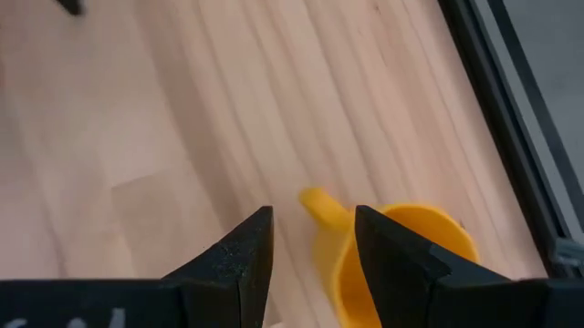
**Question:** what's the forward distance to the plain yellow mug near 359,290 from the fingertips along the gripper's pointing direction
[a] 15.3 centimeters [b] 5.4 centimeters [c] 9.1 centimeters
**Answer:** c

**Question:** Is the plain yellow mug near 359,290 left or right of the robot hand?
[a] right [b] left
**Answer:** a

